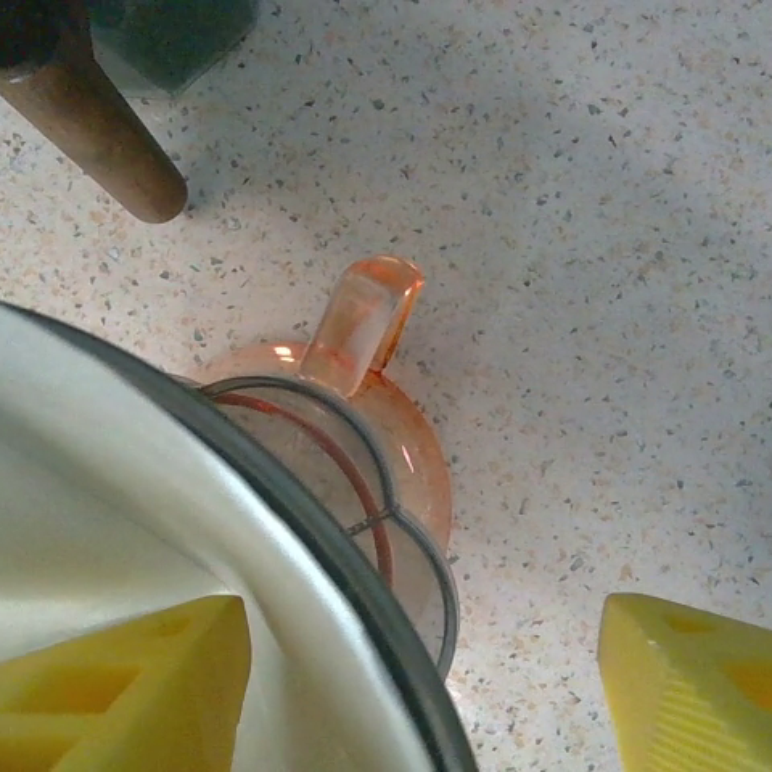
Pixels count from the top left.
Input: Is the separation between the brown handle at [76, 113] and the tool tip below 8 inches? Format: JSON
Output: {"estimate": true}
